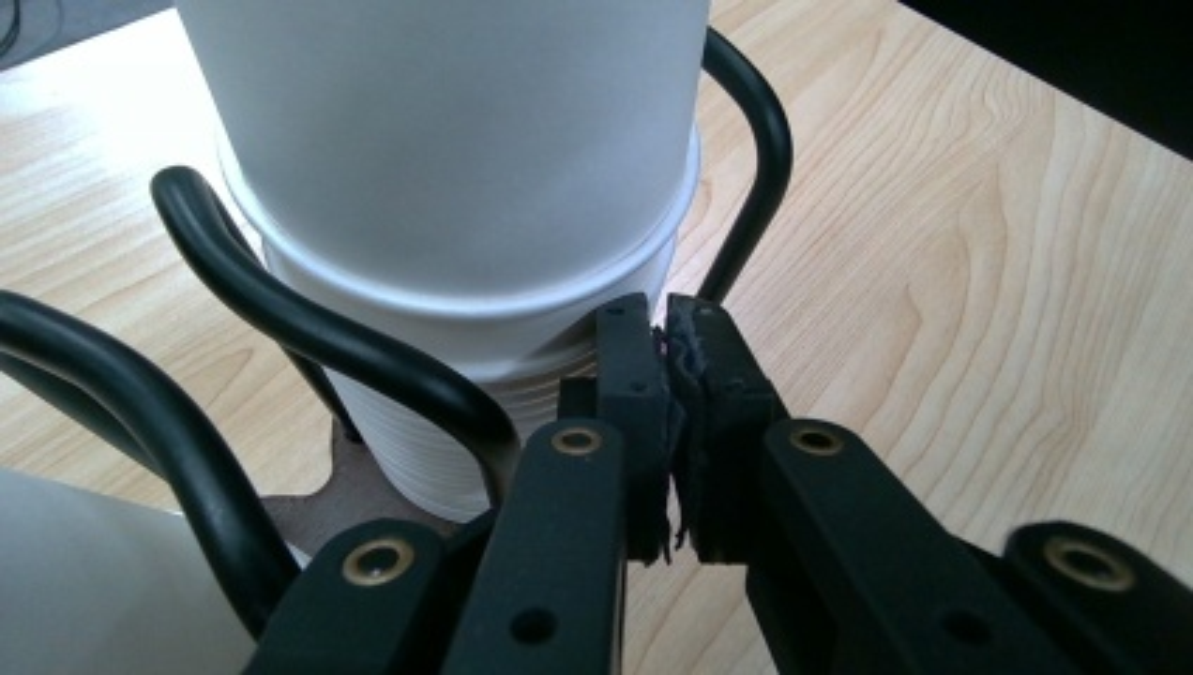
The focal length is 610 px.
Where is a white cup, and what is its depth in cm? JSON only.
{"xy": [462, 153], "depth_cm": 6.0}
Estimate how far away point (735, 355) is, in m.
0.084
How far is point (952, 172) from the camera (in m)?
0.297
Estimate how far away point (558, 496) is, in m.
0.063
